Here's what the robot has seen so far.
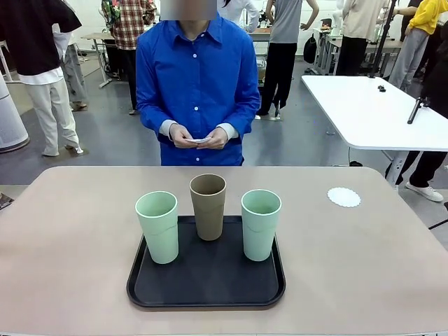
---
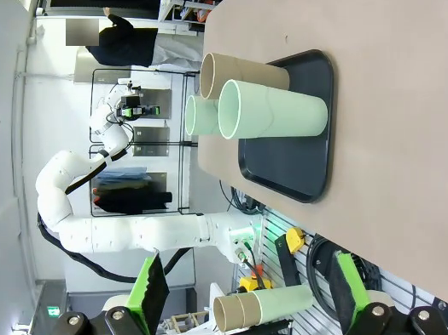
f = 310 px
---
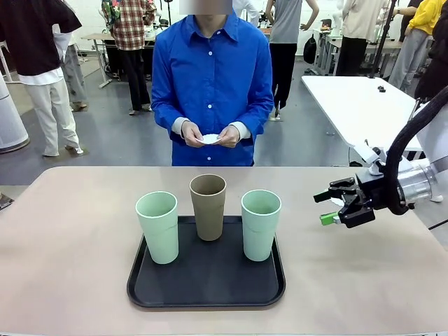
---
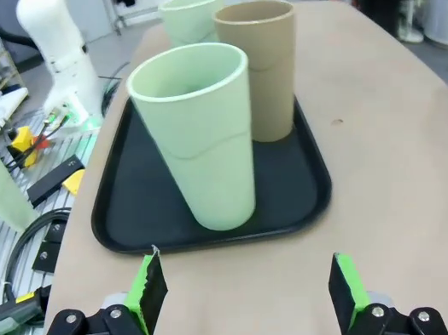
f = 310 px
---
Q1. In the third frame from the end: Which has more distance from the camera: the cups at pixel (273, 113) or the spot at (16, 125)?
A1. the spot at (16, 125)

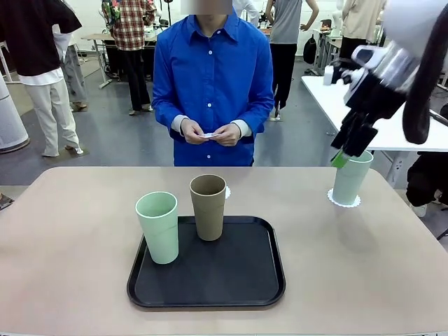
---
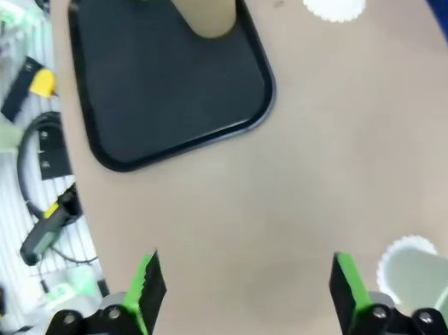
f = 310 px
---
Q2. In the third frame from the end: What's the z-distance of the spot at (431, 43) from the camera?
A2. 235 cm

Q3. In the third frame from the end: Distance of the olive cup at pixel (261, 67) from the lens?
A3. 30 cm

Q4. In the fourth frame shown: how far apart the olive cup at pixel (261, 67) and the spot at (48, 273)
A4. 48 cm

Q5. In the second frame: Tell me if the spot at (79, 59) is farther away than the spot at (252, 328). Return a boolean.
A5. true

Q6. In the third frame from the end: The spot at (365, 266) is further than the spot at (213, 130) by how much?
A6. 4 cm

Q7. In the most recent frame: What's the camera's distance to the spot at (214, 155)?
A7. 39 cm

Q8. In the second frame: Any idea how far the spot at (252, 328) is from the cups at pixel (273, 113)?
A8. 51 cm

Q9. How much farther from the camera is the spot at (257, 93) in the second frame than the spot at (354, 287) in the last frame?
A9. 32 cm

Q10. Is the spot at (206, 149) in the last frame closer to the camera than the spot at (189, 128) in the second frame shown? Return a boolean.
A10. true

